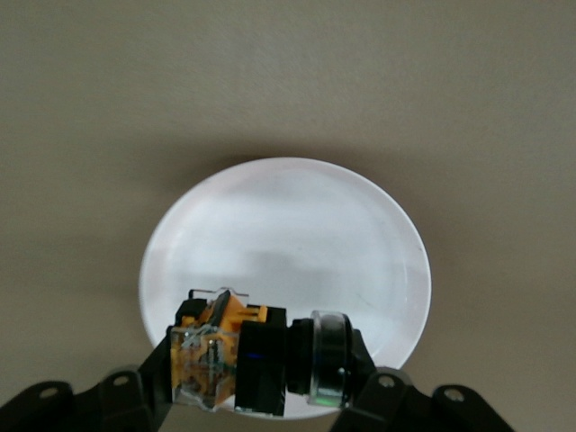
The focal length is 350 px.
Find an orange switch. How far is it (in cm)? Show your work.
Position in the image: (210, 351)
Opposite edges: (171, 331), (236, 360)
Size in pixels = √((236 − 171)² + (360 − 331)²) = 71 px
Actual size ≈ 2.5 cm
Distance from the camera = focal length × actual size ÷ size in pixels = 350 × 2.5 ÷ 71 = 12.3 cm
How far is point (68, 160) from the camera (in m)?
0.21
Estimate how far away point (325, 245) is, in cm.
22.9
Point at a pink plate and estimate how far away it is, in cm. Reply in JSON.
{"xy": [297, 243], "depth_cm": 22.9}
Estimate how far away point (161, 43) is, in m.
0.20
